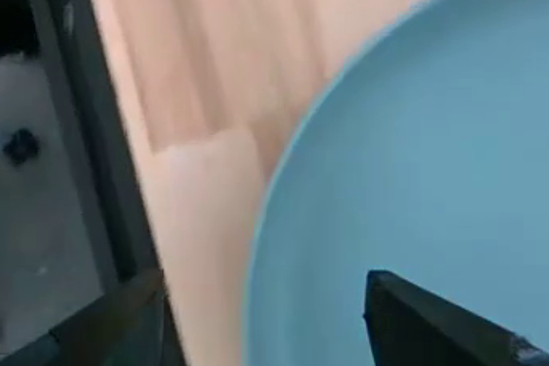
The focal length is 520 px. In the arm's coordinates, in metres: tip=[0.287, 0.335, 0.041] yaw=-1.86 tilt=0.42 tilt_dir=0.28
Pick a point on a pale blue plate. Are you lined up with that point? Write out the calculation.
Pale blue plate: pixel (506, 162)
Going straight down, the gripper lands at: (286, 262)
Gap right in the picture ~ 0.057 m
Gap up in the picture ~ 0.027 m
Picture right, in the arm's axes = (cos(yaw), sin(yaw)) = (cos(-1.86), sin(-1.86)) = (-0.285, -0.958)
Picture up, in the arm's axes = (-sin(yaw), cos(yaw)) = (0.958, -0.285)
Move = gap right * picture right + gap up * picture up = 0.057 * (-0.285, -0.958) + 0.027 * (0.958, -0.285) = (0.010, -0.062) m
Target = tip + move = (0.287, 0.335) + (0.010, -0.062) = (0.297, 0.273) m
Length of the move = sqrt(0.010**2 + (-0.062)**2) = 0.063 m
Lined up (within 0.02 m)? 0.063 >= 0.02, so no
